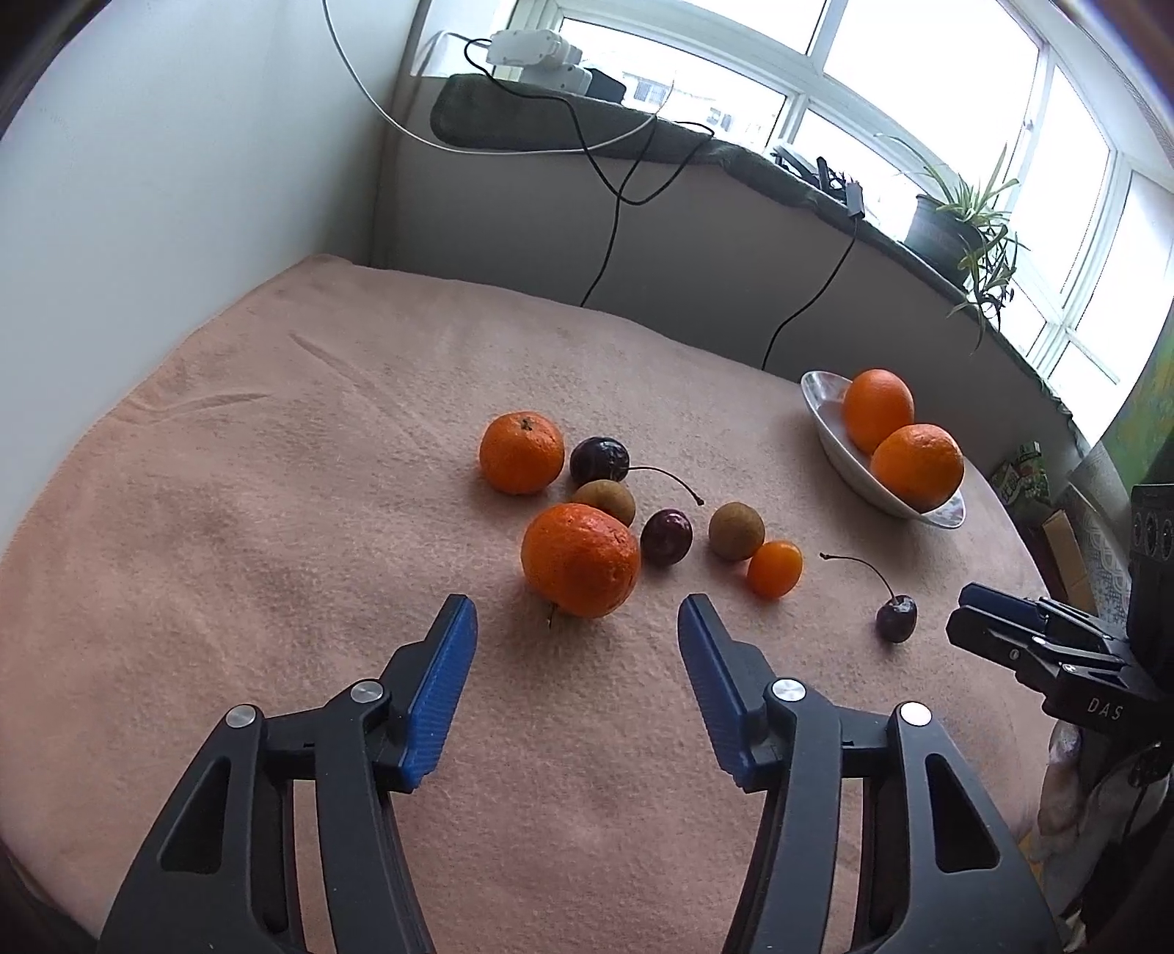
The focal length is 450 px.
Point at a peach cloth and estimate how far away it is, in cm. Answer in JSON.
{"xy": [279, 508], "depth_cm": 15.2}
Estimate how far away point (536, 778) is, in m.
0.113
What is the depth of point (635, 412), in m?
0.269
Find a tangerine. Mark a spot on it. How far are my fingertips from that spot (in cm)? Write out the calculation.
Where the fingertips would meet: pixel (577, 603), depth ~ 13.1 cm
Tangerine: pixel (580, 558), depth ~ 13.8 cm
Forward = object depth - fingertip depth = 13.8 - 13.1 = 0.7 cm
Right of the fingertips ~ 0.1 cm
Down from the fingertips ~ -1.3 cm
Total distance = sqrt(forward**2 + right**2 + down**2) = sqrt(0.7**2 + 0.1**2 + (-1.3)**2) = 1.5 cm
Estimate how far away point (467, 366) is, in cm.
25.5
